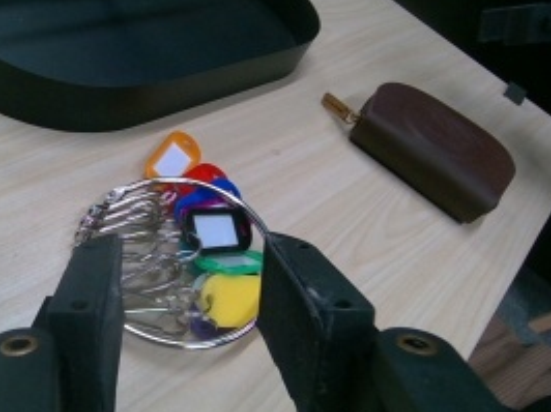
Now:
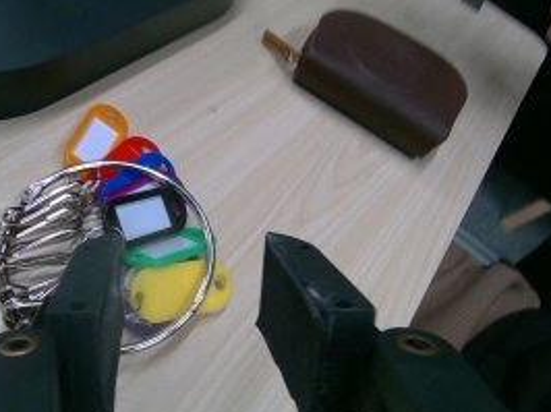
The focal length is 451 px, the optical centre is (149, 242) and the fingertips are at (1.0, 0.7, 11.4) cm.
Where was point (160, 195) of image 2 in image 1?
[231, 214]
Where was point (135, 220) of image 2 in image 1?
[209, 231]
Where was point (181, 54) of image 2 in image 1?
[250, 102]
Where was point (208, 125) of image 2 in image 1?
[271, 165]
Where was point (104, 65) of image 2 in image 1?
[185, 99]
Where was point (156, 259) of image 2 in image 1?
[226, 268]
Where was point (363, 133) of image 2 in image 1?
[413, 194]
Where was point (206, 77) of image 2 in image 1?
[271, 124]
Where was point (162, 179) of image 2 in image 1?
[232, 200]
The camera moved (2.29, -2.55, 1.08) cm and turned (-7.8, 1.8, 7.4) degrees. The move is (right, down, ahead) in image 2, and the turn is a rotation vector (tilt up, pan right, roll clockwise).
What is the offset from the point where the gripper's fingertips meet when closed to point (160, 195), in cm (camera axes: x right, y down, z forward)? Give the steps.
Match in image 1: (231, 214)
Lens distortion: small
Without the rotation = (231, 214) rotated by (7.8, -1.8, -7.4) degrees = (210, 142)
Shift in y = 142 - 195 = -53 px
Pixels from centre = 142 - 242 = -100 px
Depth = (focal length * move down - pixels from centre * move ahead) / shift = (451 * (-2.55) - (-100) * 1.08) / (-53) = (-1150.05 - (-108)) / (-53) = -1042.05 / (-53) = 19.7 cm
Right of the camera = (x - centre x) * depth / focal length = (160 - 149) * 19.7 / 451 = 0.5 cm
Down from the camera = (y - centre y) * depth / focal length = (195 - 242) * 19.7 / 451 = -2.1 cm
Offset = (right, down, depth) - fingertips = (0.5, -2.1, 19.7) - (1.0, 0.7, 11.4) = (-0.5, -2.8, 8.3) cm
Would closing now pinch that exact spot? no
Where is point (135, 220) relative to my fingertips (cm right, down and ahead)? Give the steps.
Match in image 1: (209, 231)
Lens distortion: small
Without the rotation = (209, 231) rotated by (7.8, -1.8, -7.4) degrees = (189, 162)
Shift in y = 162 - 220 = -58 px
Pixels from centre = 162 - 242 = -80 px
Depth = (focal length * move down - pixels from centre * move ahead) / shift = (451 * (-2.55) - (-80) * 1.08) / (-58) = (-1150.05 - (-86.4)) / (-58) = -1063.65 / (-58) = 18.3 cm
Right of the camera = (x - centre x) * depth / focal length = (135 - 149) * 18.3 / 451 = -0.6 cm
Down from the camera = (y - centre y) * depth / focal length = (220 - 242) * 18.3 / 451 = -0.9 cm
Offset = (right, down, depth) - fingertips = (-0.6, -0.9, 18.3) - (1.0, 0.7, 11.4) = (-1.6, -1.6, 6.9) cm
Would closing now pinch that exact spot? no
